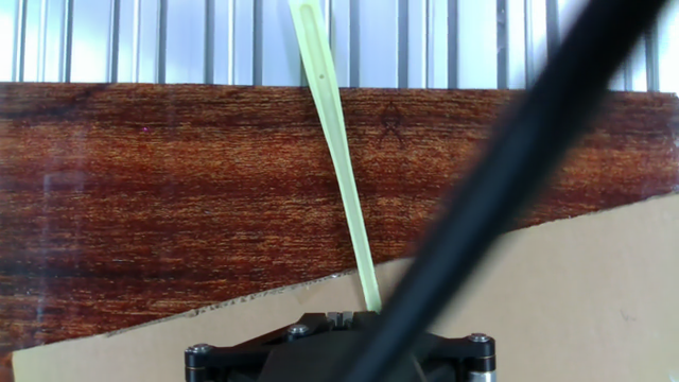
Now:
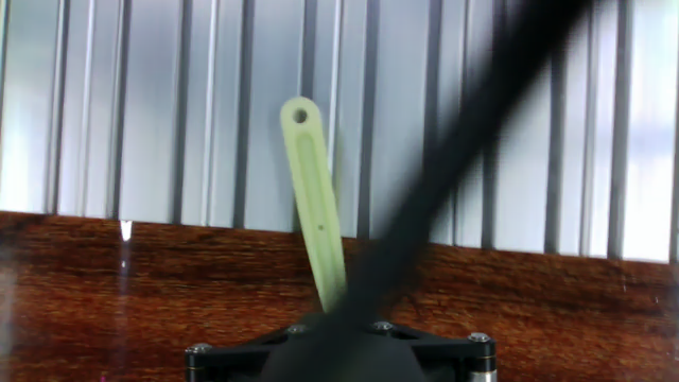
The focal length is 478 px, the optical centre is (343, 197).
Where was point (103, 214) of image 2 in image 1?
[152, 80]
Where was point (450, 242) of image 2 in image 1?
[423, 86]
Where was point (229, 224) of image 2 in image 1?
[250, 79]
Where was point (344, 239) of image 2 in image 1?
[340, 89]
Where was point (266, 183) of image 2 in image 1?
[278, 49]
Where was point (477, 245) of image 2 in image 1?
[445, 87]
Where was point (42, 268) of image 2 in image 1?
[107, 124]
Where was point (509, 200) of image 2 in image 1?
[468, 50]
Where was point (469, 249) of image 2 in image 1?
[438, 90]
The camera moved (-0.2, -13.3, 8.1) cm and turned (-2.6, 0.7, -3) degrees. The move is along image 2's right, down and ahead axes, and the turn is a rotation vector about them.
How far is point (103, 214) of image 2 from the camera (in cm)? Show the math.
Same point in image 1: (152, 80)
Lens distortion: small
With the camera's turn undone = (152, 80) rotated by (2.6, -0.7, 3) degrees = (150, 46)
Parallax in y = 46 − 214 = -168 px
Pixels from centre = 46 − 197 = -151 px
Depth = (focal length × move down − pixels from centre × move ahead) / parallax = (478 × (-13.3) − (-151) × 8.1) / (-168) = (-6357.4 − (-1223.1)) / (-168) = -5134.3 / (-168) = 30.6 cm
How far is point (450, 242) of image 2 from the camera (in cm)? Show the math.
Same point in image 1: (423, 86)
Lens distortion: small
With the camera's turn undone = (423, 86) rotated by (2.6, -0.7, 3) degrees = (424, 67)
Parallax in y = 67 − 242 = -175 px
Pixels from centre = 67 − 197 = -130 px
Depth = (focal length × move down − pixels from centre × move ahead) / parallax = (478 × (-13.3) − (-130) × 8.1) / (-175) = (-6357.4 − (-1053)) / (-175) = -5304.4 / (-175) = 30.3 cm
